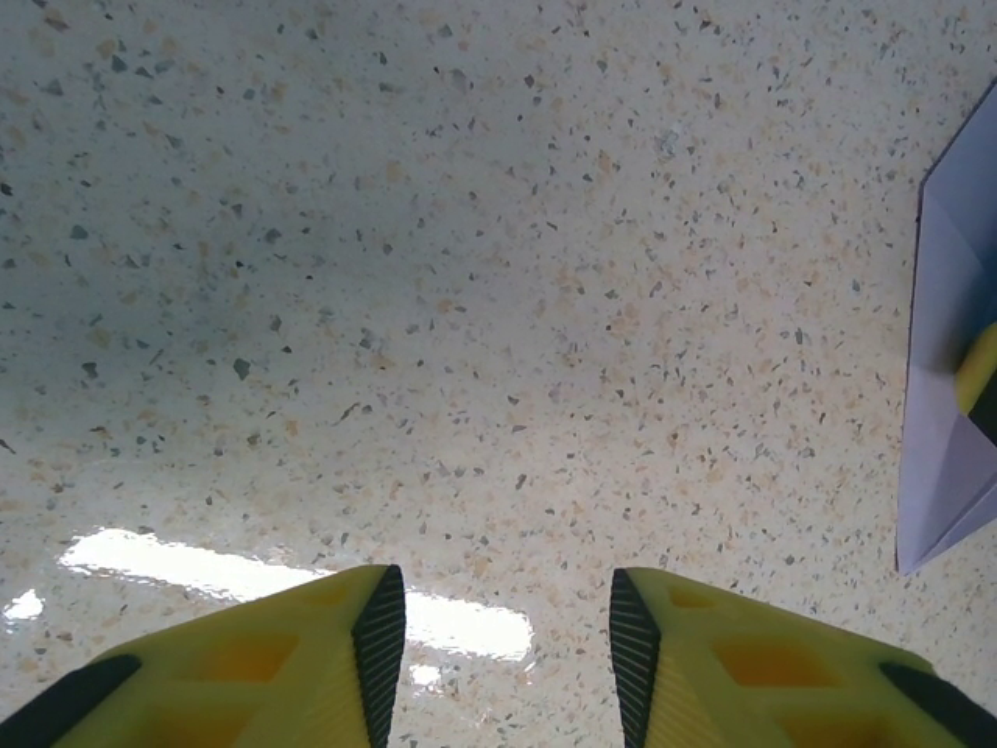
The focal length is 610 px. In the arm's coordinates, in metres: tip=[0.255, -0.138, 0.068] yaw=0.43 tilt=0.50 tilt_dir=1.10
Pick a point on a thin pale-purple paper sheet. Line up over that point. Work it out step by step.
Thin pale-purple paper sheet: at (951, 460)
Where the gripper would land: (412, 476)
Offset right in the picture ≈ 0.198 m
Offset up in the picture ≈ -0.019 m (measured parallel to the ground, though from here the point appears above the landing spot)
Picture right, in the arm's axes = (cos(yaw), sin(yaw)) = (cos(0.43), sin(0.43)) = (0.909, 0.417)
Picture up, in the arm's axes = (-sin(yaw), cos(yaw)) = (-0.417, 0.909)
Move = offset right * picture right + offset up * picture up = 0.198 * (0.909, 0.417) + (-0.019) * (-0.417, 0.909) = (0.188, 0.065) m
New position = tip + move = (0.255, -0.138) + (0.188, 0.065) = (0.443, -0.073) m
Length of the move = sqrt(0.188^2 + 0.065^2) = 0.199 m
Lined up before the move (within 0.02 m)? 0.199 >= 0.02, so no
